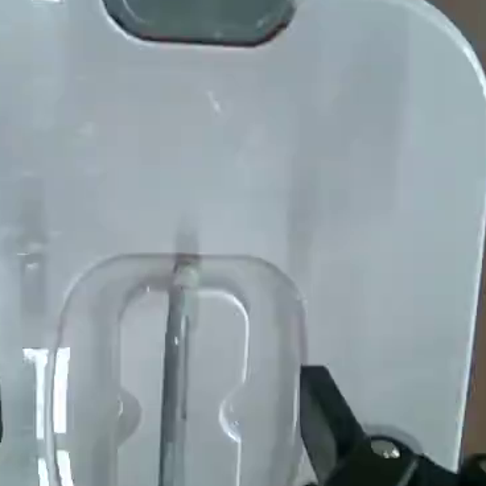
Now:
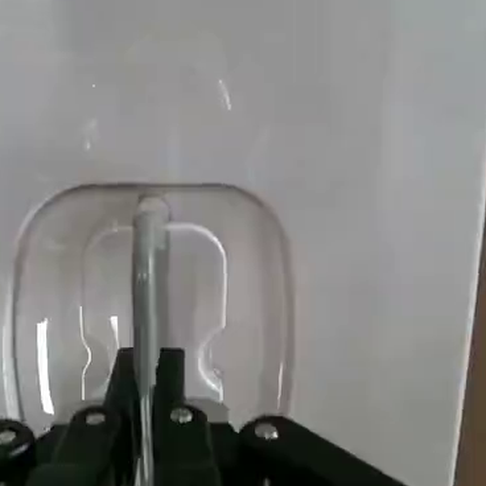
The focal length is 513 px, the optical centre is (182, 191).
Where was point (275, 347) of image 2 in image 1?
[286, 399]
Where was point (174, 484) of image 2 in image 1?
on the gripper
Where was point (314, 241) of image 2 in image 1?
[325, 301]
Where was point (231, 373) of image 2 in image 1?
[245, 422]
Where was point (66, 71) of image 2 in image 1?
[106, 146]
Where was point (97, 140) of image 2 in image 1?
[130, 208]
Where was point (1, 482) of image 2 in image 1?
on the gripper
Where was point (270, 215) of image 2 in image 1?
[284, 277]
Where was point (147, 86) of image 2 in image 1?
[178, 160]
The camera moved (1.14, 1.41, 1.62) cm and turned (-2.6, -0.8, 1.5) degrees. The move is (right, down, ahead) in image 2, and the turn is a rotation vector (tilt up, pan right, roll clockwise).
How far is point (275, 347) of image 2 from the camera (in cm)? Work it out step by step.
In image 1: (286, 399)
Lens distortion: small
Corrected for the turn = (286, 399) rotated by (2.6, 0.8, -1.5) degrees = (297, 370)
Shift in y = 370 - 347 = 23 px
Pixels from centre = 370 - 191 = 179 px
Depth = (focal length × move down - pixels from centre × move ahead) / shift = (513 × 1.41 - 179 × 1.62) / 23 = (723.33 - 289.98) / 23 = 433.35 / 23 = 18.8 cm
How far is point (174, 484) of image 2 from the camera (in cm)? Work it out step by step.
In image 1: it moves with the camera, so can't triangulate
Depth ≈ 7.9 cm
